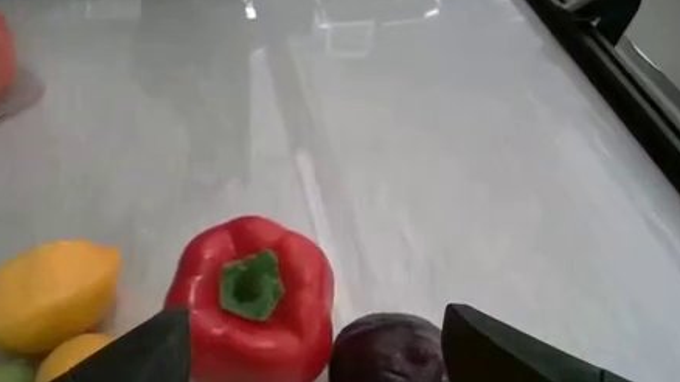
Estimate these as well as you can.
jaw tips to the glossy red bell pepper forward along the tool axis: 88 millimeters
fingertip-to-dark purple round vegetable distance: 112 millimeters
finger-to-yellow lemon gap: 170 millimeters
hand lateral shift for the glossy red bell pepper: 19 millimeters to the left
